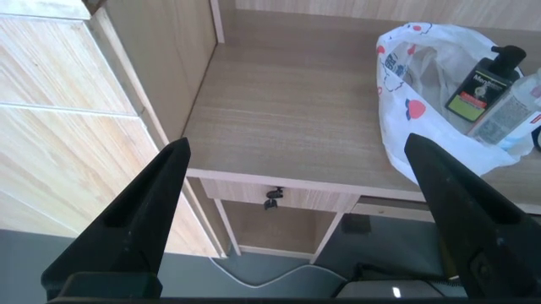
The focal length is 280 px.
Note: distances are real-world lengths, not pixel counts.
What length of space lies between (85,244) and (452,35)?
0.622 m

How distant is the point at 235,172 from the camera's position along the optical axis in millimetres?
443

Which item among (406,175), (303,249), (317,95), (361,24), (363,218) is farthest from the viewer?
(363,218)

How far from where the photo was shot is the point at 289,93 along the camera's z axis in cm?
54.3

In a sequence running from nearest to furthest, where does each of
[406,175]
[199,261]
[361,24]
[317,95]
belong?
[406,175], [317,95], [361,24], [199,261]

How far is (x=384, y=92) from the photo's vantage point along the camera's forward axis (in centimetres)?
43.5

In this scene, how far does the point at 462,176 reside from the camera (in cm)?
9.8

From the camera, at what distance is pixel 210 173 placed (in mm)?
453

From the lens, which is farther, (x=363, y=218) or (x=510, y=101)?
(x=363, y=218)

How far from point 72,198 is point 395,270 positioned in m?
1.061

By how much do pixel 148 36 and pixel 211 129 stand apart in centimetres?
18.4

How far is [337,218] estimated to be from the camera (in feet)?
2.093

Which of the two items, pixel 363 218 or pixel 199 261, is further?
pixel 363 218

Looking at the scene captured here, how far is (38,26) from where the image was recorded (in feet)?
0.856

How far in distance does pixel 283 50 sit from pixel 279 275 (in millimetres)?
780

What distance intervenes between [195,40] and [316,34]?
298mm

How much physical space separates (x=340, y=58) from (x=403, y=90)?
0.781 ft

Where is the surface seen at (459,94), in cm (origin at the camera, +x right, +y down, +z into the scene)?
(33.7, -11.4, 49.3)

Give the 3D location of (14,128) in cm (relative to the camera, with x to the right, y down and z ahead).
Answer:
(-39.1, -4.5, 42.3)

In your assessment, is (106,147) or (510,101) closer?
(510,101)

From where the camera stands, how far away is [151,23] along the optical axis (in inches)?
13.64

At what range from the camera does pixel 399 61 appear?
0.535 m

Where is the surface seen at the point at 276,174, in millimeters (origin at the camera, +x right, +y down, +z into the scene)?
(10, 27, 442)
